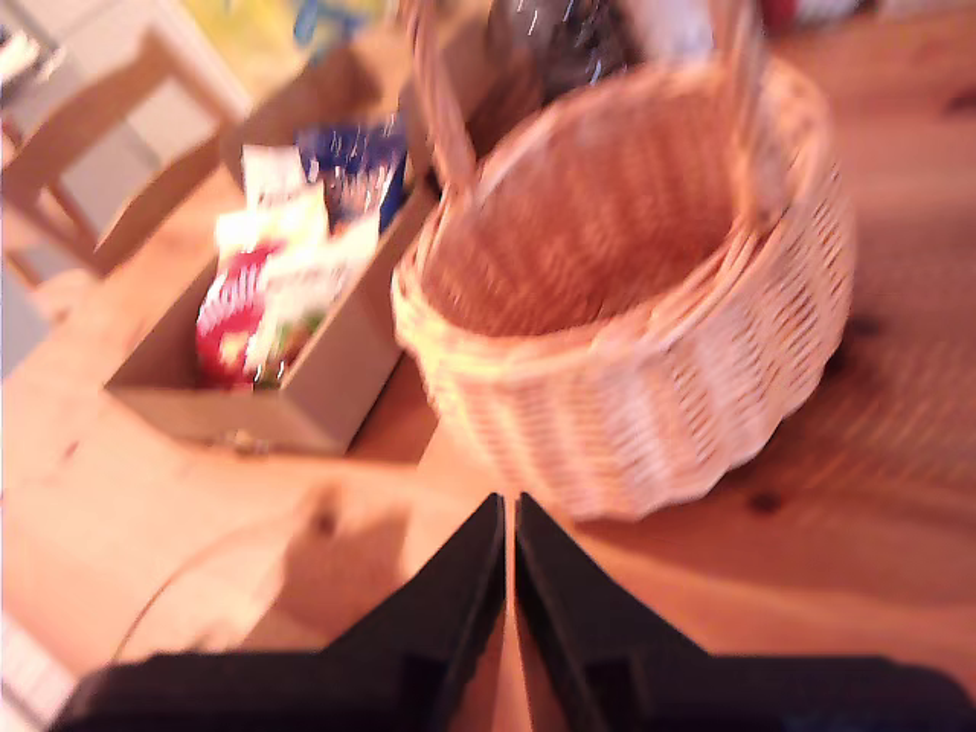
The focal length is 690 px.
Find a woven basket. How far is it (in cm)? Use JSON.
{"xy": [621, 296], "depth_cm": 43.3}
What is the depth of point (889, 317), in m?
0.34
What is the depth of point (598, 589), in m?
0.09
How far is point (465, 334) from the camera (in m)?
0.28
